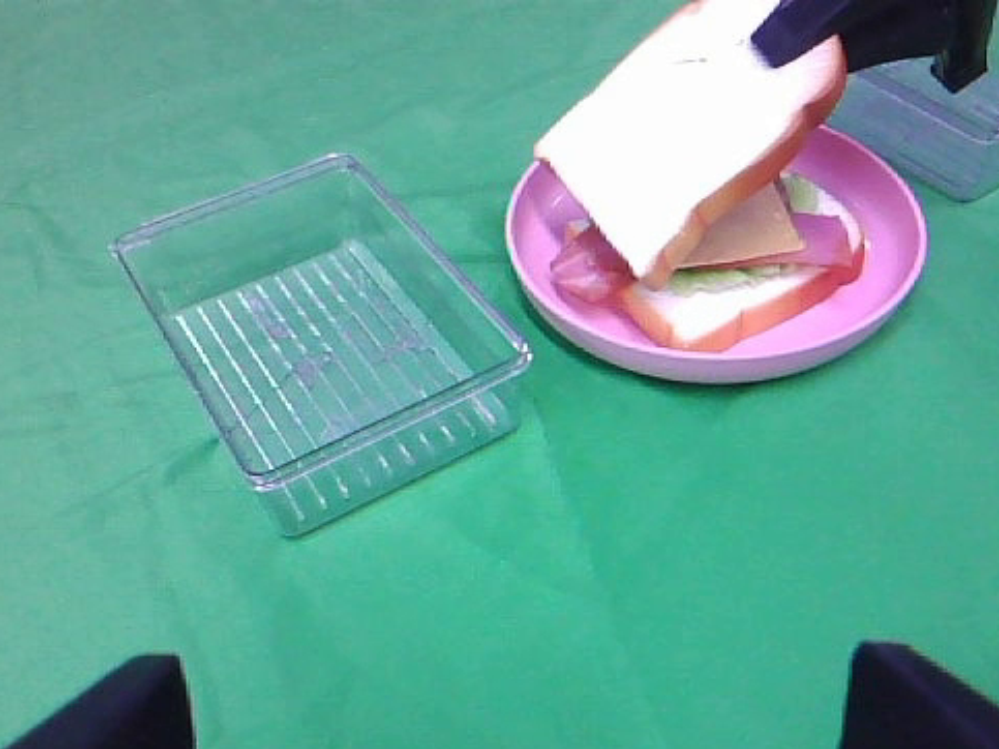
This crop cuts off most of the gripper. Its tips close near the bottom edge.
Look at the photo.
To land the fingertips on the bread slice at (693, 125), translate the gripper 8.5 centimetres to the right, 4.6 centimetres up and 37.2 centimetres forward.
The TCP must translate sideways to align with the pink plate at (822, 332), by 15.7 centimetres to the right.
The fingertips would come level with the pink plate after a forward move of 38.5 centimetres.
